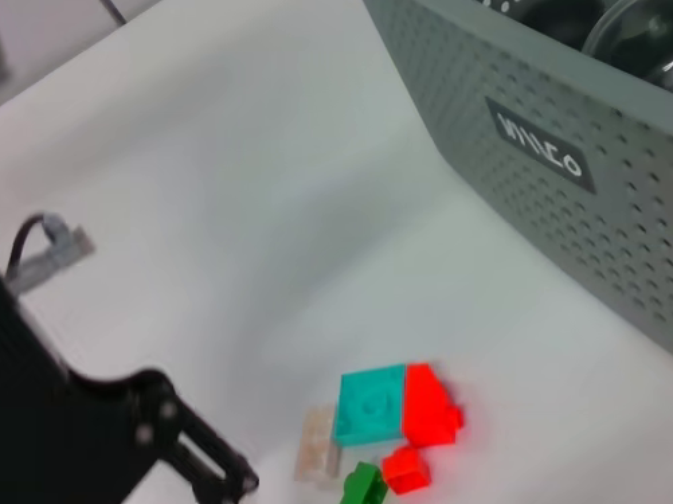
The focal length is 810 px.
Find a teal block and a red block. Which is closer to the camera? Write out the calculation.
Teal block: at (371, 395), depth ≈ 35.2 cm
Red block: at (405, 469), depth ≈ 32.0 cm
Comparison: 32.0 < 35.2
Answer: red block
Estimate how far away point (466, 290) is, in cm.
38.2
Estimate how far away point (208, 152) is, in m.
0.54
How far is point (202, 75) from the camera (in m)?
0.61
